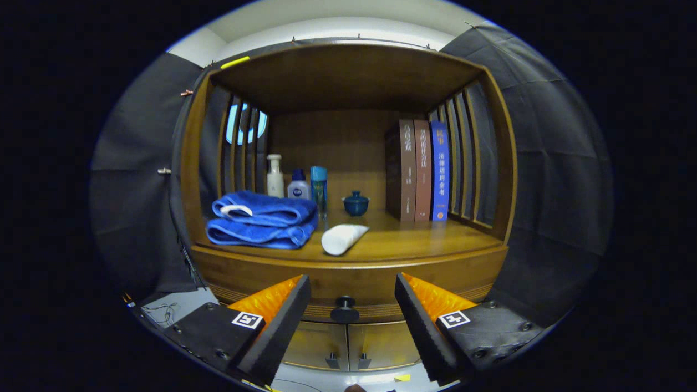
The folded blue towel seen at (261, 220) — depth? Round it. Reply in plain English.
26 cm or so.
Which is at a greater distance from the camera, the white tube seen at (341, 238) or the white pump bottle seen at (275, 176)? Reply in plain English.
The white pump bottle is the farther one.
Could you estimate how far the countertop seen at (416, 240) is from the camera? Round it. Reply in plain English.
Depth: 28 cm.
